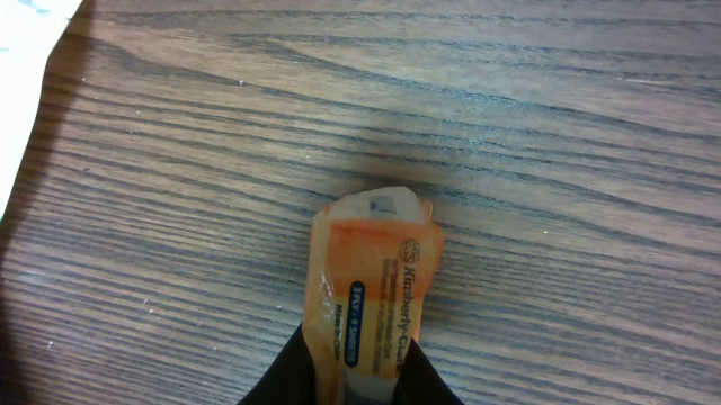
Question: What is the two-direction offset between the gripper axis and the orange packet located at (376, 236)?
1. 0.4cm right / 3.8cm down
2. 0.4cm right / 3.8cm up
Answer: 2

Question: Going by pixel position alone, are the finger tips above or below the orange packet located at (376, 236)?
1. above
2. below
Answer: 2

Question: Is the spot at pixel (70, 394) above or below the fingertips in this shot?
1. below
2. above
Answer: 1

